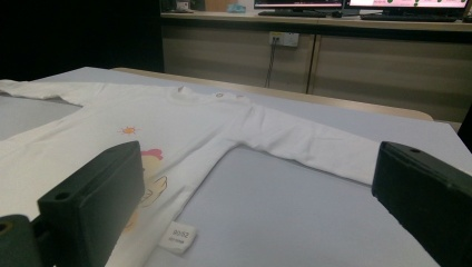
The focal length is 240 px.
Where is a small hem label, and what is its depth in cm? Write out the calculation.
Pixel: (179, 236)
Edges: (171, 252), (184, 225)
Size in pixels = √((184 − 171)² + (252 − 225)²) = 30 px
Actual size ≈ 2.2 cm
Distance from the camera = focal length × actual size / size in pixels = 240 × 2.2 / 30 = 17.6 cm
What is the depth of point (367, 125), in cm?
35.6
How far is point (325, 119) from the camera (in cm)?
36.9
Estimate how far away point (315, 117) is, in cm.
37.7
